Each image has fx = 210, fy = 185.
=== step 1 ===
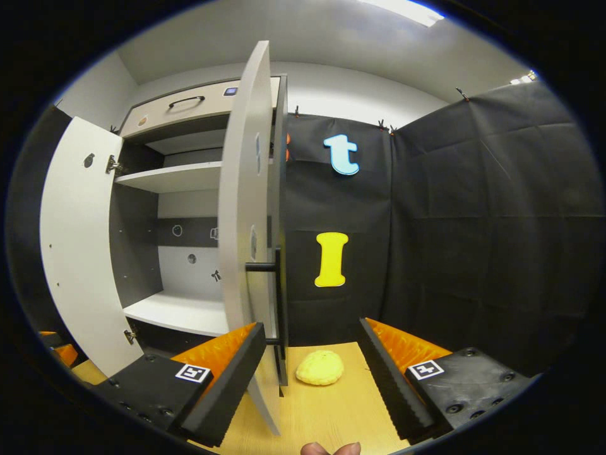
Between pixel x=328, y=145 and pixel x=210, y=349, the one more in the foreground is pixel x=210, y=349.
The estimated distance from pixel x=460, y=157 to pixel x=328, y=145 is 68.3 centimetres.
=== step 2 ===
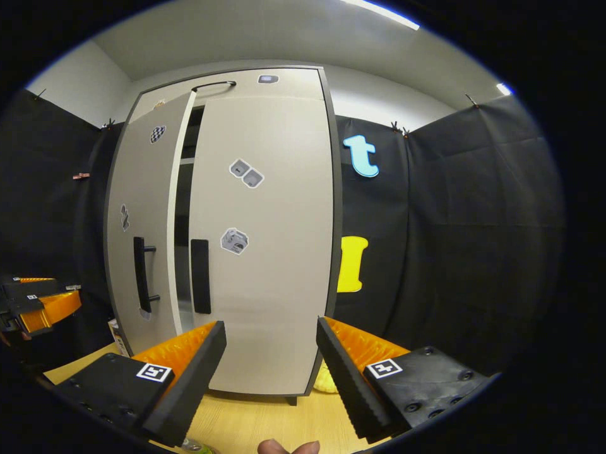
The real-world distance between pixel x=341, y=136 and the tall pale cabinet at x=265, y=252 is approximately 94.5 centimetres.
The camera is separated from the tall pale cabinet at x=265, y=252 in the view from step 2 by 32.7 centimetres.
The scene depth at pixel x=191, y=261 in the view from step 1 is 67.4 centimetres.
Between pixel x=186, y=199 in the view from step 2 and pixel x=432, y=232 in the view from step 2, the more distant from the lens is pixel x=432, y=232 in the view from step 2.
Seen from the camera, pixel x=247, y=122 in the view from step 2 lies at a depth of 33.7 centimetres.
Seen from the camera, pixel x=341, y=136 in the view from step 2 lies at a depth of 99.2 centimetres.
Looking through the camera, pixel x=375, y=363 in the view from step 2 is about 6.9 centimetres away.
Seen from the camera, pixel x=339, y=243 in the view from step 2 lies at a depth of 34.3 centimetres.
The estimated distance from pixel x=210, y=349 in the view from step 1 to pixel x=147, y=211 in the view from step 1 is 73.5 centimetres.
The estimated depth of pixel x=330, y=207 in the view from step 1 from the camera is 100.7 centimetres.
